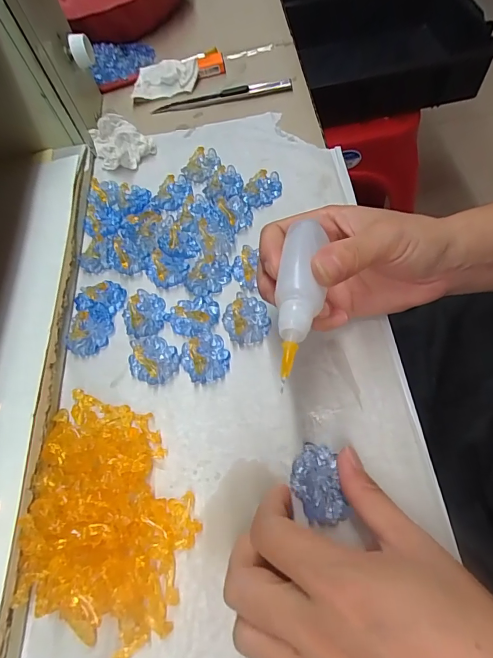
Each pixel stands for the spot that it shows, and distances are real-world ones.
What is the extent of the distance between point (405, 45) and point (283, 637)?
1.06 metres

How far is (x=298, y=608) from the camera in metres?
0.15

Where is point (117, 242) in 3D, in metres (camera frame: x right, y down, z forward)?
(-0.097, -0.065, 0.293)

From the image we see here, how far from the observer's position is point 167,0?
0.45 m

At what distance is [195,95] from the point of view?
39.6cm

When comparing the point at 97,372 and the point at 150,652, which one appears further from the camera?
the point at 97,372

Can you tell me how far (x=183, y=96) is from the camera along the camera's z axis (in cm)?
40.4

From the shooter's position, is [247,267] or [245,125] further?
[245,125]

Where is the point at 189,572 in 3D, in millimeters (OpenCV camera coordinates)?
(-29, 124, 201)

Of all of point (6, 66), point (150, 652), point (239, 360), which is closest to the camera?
point (150, 652)

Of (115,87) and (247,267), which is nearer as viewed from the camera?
(247,267)

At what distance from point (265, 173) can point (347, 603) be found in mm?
285

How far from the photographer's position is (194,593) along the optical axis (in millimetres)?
196

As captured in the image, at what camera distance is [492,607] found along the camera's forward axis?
0.14m

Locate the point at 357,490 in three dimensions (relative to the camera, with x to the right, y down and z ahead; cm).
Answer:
(5.3, 7.7, 18.8)

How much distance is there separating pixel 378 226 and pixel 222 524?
0.587ft

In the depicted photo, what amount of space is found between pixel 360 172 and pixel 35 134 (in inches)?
22.50

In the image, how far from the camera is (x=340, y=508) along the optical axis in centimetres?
20.2

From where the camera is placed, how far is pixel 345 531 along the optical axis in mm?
200

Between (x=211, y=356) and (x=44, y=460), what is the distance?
0.11 meters

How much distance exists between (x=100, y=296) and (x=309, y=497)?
0.20 m

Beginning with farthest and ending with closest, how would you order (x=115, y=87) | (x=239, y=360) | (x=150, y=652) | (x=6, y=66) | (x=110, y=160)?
1. (x=115, y=87)
2. (x=110, y=160)
3. (x=6, y=66)
4. (x=239, y=360)
5. (x=150, y=652)

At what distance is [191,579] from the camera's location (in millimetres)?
200
